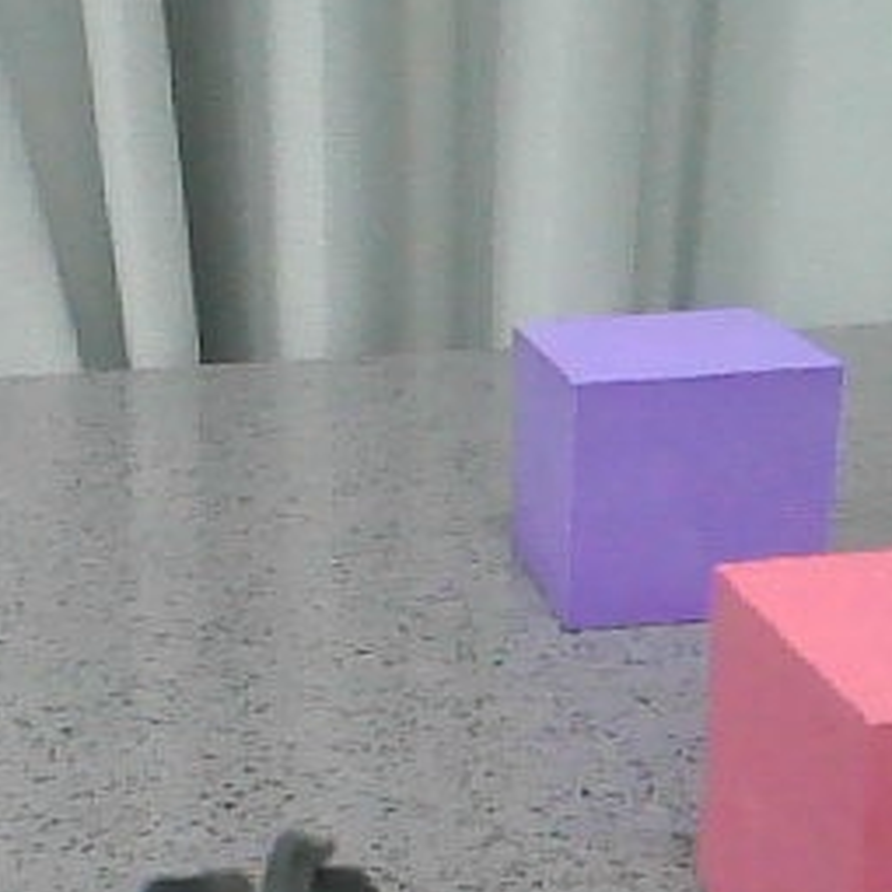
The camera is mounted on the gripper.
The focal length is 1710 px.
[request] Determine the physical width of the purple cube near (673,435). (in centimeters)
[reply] ~7.6cm
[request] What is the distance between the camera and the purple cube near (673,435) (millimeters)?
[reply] ~381mm
